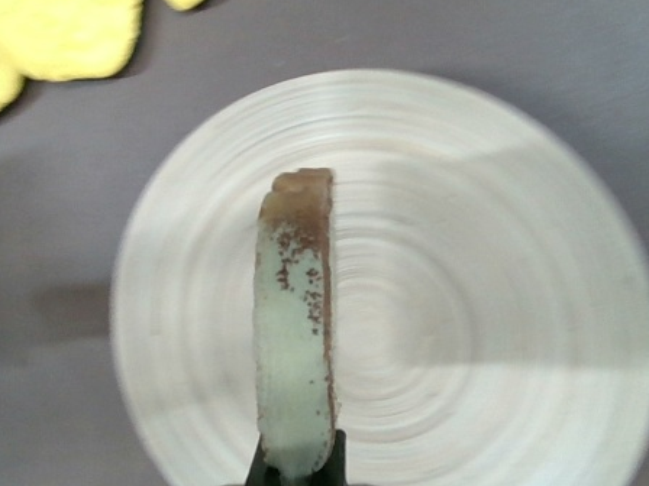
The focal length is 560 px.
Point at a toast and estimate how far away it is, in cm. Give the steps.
Location: (297, 327)
Opposite edges: (255, 361), (332, 361)
Size in the image = 332 − 255 = 77 px
Actual size ≈ 1.7 cm
Distance = focal length × actual size ÷ size in the image = 560 × 1.7 ÷ 77 = 12.4 cm
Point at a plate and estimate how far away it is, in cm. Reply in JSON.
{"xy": [496, 327], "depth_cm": 30.8}
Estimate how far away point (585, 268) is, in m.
0.278
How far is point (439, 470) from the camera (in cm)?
33.2
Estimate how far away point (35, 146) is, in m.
0.378
